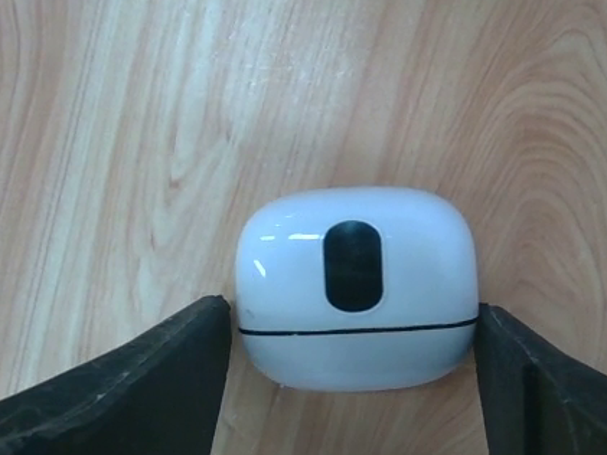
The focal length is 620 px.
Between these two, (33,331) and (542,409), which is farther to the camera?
(33,331)

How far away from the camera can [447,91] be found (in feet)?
0.484

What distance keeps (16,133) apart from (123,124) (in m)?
0.027

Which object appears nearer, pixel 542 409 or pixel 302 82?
pixel 542 409

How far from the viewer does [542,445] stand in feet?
0.284

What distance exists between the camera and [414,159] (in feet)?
0.490

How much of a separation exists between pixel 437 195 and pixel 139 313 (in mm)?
79

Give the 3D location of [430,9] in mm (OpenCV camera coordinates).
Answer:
(31, -53, 148)

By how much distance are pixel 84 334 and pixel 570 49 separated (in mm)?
139

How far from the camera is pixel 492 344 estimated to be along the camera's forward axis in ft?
0.403

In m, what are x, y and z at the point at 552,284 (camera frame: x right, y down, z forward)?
(0.061, 0.014, 0.146)

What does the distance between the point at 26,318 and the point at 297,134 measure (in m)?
0.082

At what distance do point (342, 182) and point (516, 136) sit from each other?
0.044m

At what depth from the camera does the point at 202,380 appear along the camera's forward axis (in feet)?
0.429

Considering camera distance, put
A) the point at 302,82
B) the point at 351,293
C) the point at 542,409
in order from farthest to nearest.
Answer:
1. the point at 302,82
2. the point at 351,293
3. the point at 542,409

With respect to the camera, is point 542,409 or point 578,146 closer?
point 542,409

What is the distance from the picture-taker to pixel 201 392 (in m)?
0.129

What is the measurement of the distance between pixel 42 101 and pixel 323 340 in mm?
92

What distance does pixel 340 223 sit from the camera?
0.427 feet

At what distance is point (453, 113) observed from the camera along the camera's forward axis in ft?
0.484

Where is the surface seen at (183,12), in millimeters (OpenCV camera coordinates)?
(-28, -52, 155)

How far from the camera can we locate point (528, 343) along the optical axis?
0.355 feet

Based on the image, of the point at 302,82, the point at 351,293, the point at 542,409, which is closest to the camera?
the point at 542,409
